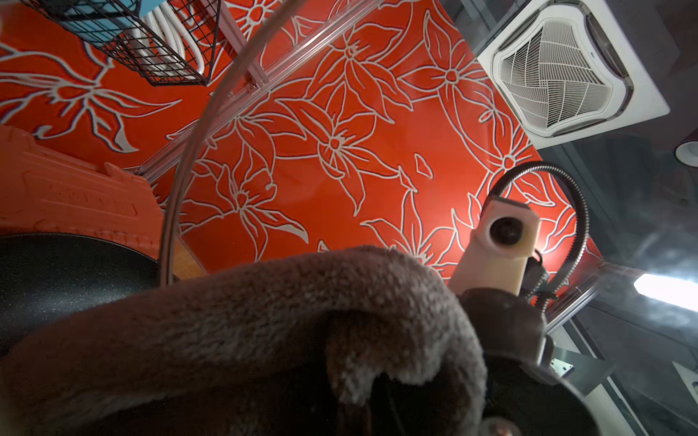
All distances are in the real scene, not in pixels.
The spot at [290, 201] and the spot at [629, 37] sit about 187.0 cm from each other.
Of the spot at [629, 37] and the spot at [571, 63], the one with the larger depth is the spot at [571, 63].
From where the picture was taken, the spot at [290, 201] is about 69.7 cm away.
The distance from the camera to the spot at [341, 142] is 69.8 cm.
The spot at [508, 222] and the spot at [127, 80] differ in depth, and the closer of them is the spot at [508, 222].
